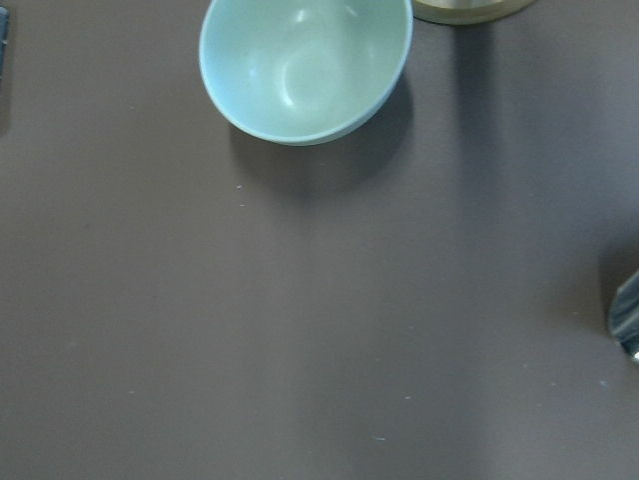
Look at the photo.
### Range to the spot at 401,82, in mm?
I'd estimate 325 millimetres.

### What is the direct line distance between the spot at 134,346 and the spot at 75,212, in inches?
I'd say 4.7 inches.

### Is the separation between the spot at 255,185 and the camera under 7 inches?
No.

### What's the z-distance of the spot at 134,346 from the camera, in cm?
The camera is 34.9 centimetres from the spot at 134,346.

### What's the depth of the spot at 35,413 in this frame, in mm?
Looks like 362 millimetres.

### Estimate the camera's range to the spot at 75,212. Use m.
About 0.374 metres from the camera.

